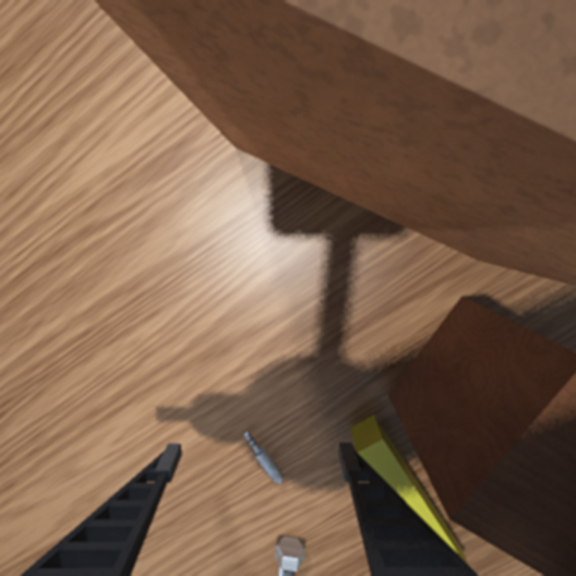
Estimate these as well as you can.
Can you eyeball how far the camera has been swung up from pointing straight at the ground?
Approx. 11 deg.
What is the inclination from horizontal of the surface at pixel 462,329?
Approx. 90 deg.
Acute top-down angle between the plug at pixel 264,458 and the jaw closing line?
Approx. 57 deg.
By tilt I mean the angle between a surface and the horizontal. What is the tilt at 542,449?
Approx. 0 deg.
